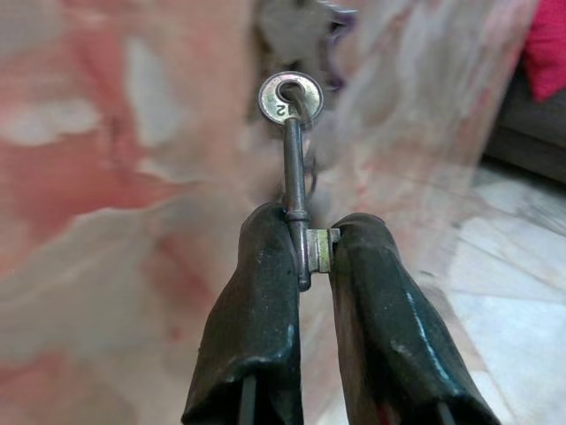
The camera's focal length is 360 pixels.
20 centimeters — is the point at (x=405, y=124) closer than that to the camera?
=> No.
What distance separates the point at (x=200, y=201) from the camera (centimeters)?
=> Its depth is about 16.3 centimeters.
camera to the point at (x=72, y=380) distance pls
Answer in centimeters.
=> The depth is 14.7 centimeters.
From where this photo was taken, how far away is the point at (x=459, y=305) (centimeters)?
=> That's 100.9 centimeters.
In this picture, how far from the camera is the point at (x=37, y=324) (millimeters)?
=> Looks like 126 millimeters.
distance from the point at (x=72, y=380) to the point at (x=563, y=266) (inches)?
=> I'd say 53.6 inches.
